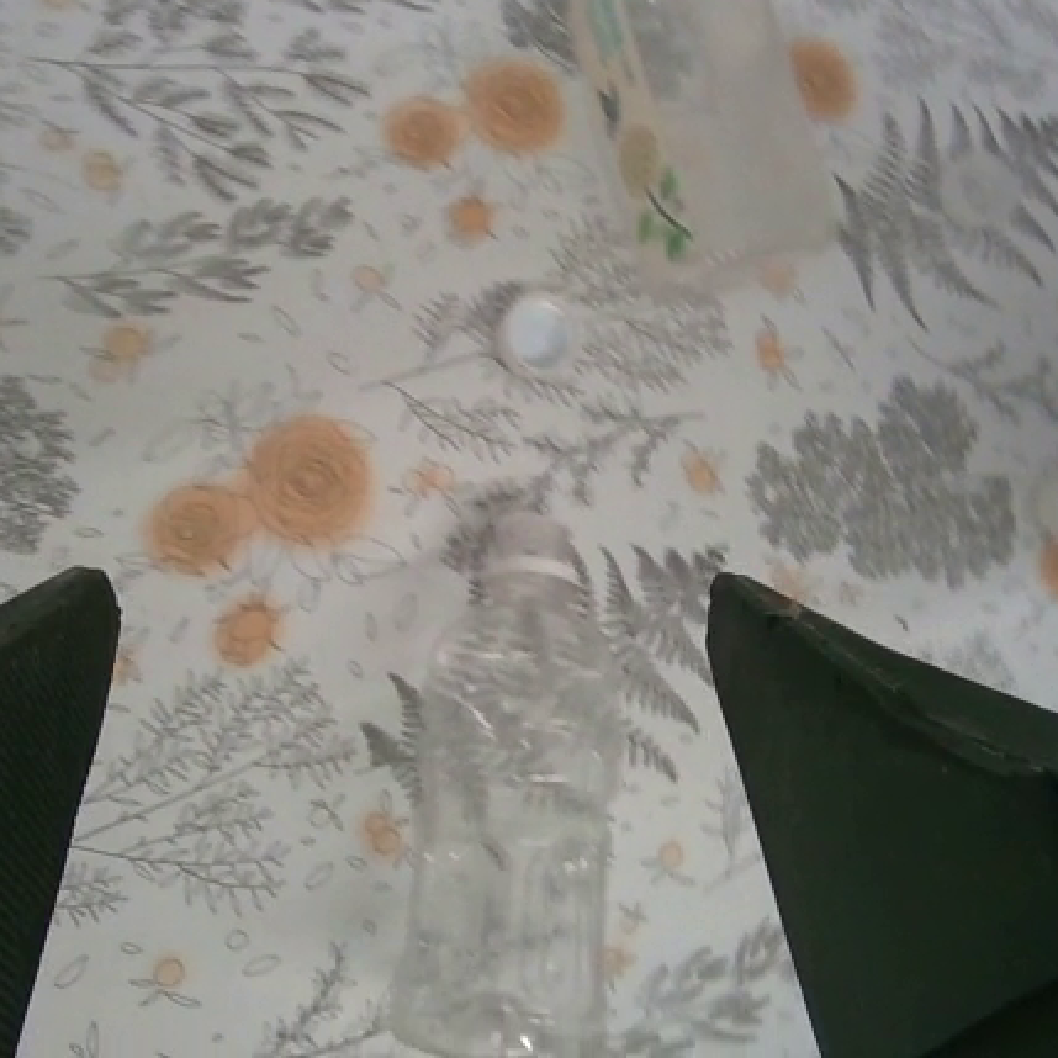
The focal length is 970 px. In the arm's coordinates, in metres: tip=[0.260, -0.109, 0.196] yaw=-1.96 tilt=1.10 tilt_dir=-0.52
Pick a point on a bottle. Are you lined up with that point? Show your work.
Bottle: pixel (499, 977)
Where the gripper would land if it went straight down: (273, 636)
Gap right in the image ≈ 0.081 m
Gap up in the image ≈ -0.114 m
Image right, in the arm's axes = (cos(yaw), sin(yaw)) = (cos(-1.96), sin(-1.96)) = (-0.379, -0.925)
Image up, in the arm's axes = (-sin(yaw), cos(yaw)) = (0.925, -0.379)
Move = gap right × image right + gap up × image up = 0.081 × (-0.379, -0.925) + (-0.114) × (0.925, -0.379) = (-0.136, -0.032) m
New position = tip + move = (0.260, -0.109) + (-0.136, -0.032) = (0.124, -0.141) m
Length of the move = √((-0.136)² + (-0.032)²) = 0.140 m
Lined up (within 0.02 m)? 0.140 ≥ 0.02, so no
